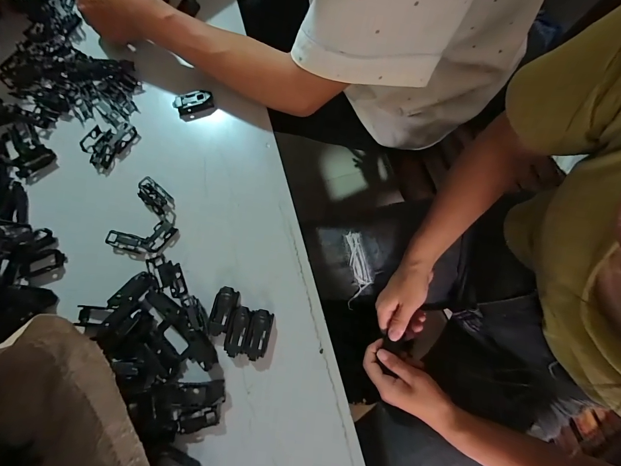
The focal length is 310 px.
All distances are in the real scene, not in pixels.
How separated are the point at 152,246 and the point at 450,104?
458 mm

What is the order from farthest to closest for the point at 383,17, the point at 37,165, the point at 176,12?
the point at 37,165, the point at 176,12, the point at 383,17

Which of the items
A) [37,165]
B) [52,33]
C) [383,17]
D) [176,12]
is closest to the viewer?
[383,17]

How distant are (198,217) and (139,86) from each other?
211mm

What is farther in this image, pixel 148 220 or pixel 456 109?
pixel 456 109

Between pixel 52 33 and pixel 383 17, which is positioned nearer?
pixel 383 17

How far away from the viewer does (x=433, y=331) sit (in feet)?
1.661

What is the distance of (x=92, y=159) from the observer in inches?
14.99

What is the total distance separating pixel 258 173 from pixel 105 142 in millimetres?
199

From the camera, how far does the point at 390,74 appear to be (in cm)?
31.8

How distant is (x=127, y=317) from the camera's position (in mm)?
318

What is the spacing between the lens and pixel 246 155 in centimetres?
38.4

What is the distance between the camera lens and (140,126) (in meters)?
0.401

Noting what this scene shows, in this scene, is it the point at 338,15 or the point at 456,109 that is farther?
the point at 456,109

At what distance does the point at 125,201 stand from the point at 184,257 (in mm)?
106

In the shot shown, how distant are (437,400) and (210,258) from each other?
0.318 meters

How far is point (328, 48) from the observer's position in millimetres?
301

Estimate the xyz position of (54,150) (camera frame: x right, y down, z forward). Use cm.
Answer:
(-33.0, -10.7, 39.6)

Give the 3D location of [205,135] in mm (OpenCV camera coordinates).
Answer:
(-134, -125, 393)

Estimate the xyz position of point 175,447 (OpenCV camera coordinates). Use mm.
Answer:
(-131, 209, 299)

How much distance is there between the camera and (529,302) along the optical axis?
357 mm

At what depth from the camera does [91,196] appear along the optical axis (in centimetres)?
38.0

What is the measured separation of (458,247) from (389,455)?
1.012 feet
